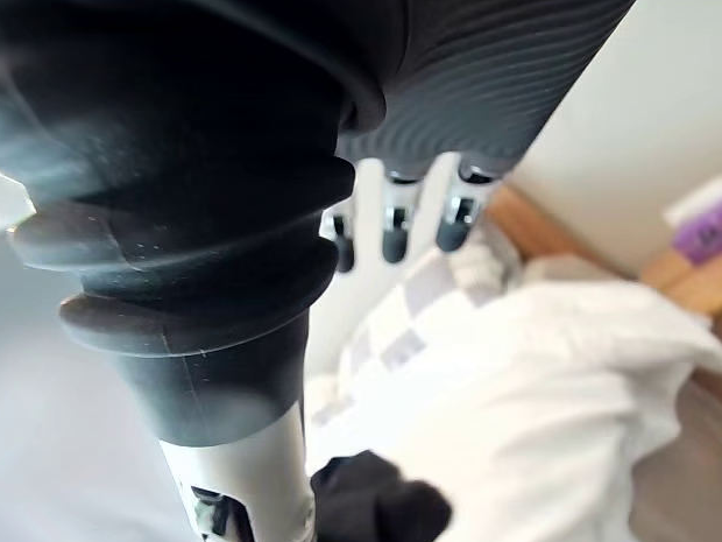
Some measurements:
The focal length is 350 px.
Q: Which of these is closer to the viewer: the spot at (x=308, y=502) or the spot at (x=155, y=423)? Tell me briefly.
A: Should be the spot at (x=155, y=423).
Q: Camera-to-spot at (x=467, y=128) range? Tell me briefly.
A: Close to 9.9 centimeters.
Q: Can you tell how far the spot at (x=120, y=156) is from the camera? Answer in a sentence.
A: It's roughly 4.7 centimeters from the lens.
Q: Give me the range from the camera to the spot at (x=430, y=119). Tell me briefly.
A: Depth: 9.4 centimeters.
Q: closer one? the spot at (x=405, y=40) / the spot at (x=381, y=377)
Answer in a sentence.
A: That would be the spot at (x=405, y=40).
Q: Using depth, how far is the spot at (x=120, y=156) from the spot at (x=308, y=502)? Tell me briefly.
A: Around 10.2 centimeters.
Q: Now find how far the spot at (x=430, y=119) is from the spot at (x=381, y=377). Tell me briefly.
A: Approximately 79.2 centimeters.
